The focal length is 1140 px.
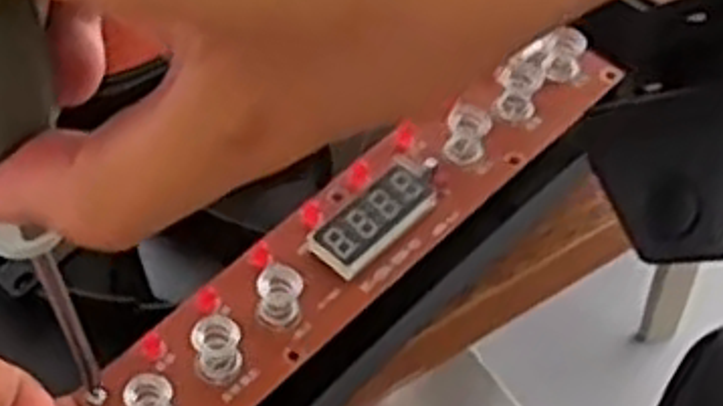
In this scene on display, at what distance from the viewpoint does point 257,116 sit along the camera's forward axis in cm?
17.5

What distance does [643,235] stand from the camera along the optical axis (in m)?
0.206

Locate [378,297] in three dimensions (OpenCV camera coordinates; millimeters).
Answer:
(5, 29, 352)

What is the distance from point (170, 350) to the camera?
330 millimetres

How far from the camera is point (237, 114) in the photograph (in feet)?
0.571

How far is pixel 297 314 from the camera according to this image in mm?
343

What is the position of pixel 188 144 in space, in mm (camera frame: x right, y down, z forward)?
(-27, -9, 177)

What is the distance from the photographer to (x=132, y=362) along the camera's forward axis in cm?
32.8

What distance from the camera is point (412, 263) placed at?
35.6cm

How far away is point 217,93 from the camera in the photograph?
17.2 centimetres

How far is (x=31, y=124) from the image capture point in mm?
190
